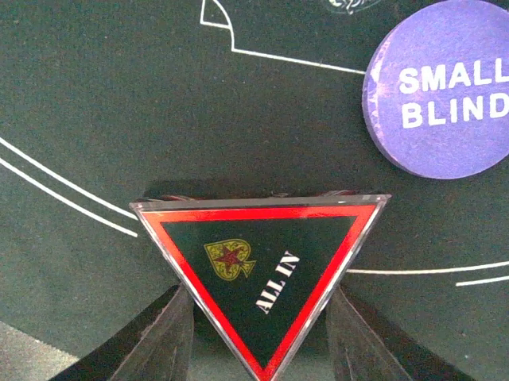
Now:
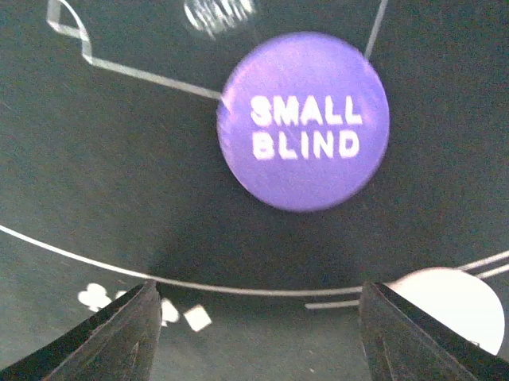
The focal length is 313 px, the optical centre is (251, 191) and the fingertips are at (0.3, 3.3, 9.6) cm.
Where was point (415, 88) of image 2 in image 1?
out of view
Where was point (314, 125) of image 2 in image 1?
[462, 88]
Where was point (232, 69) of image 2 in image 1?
[378, 45]
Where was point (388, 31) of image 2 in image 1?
out of view
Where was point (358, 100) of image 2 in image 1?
[507, 60]
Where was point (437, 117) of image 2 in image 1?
out of view
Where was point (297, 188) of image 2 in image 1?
[447, 155]
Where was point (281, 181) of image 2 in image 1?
[430, 149]
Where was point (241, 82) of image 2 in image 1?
[389, 56]
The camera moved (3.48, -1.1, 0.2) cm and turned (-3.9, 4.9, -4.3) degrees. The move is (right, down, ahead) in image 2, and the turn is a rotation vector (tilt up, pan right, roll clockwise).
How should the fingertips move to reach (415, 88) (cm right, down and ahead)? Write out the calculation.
Match in image 1: out of view, so can't triangulate
Estimated depth ≈ 8.7 cm
Right of the camera = (x - centre x) · depth / focal length = (415 - 251) · 8.7 / 313 = 4.6 cm
Down from the camera = (y - centre y) · depth / focal length = (88 - 191) · 8.7 / 313 = -2.9 cm
Offset = (right, down, depth) - fingertips = (4.6, -2.9, 8.7) - (0.3, 3.3, 9.6) = (4.3, -6.2, -0.9) cm
If I closed now, would that point be between the fingertips? no
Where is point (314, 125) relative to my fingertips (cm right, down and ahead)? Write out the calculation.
Match in image 1: (462, 88)
Lens distortion: small
With the camera's turn undone = (462, 88) rotated by (3.9, -4.9, 4.3) degrees = (437, 85)
Disparity in x = 437 - 314 = 123 px
Pixels from centre = 437 - 251 = 186 px
Depth = (focal length · move right - pixels from centre · move ahead) / disparity = (313 · 3.48 - 186 · 0.2) / 123 = (1089.24 - 37.2) / 123 = 1052.04 / 123 = 8.6 cm
Right of the camera = (x - centre x) · depth / focal length = (314 - 251) · 8.6 / 313 = 1.7 cm
Down from the camera = (y - centre y) · depth / focal length = (125 - 191) · 8.6 / 313 = -1.8 cm
Offset = (right, down, depth) - fingertips = (1.7, -1.8, 8.6) - (0.3, 3.3, 9.6) = (1.4, -5.1, -1.0) cm
If I closed now, would that point be between the fingertips? no
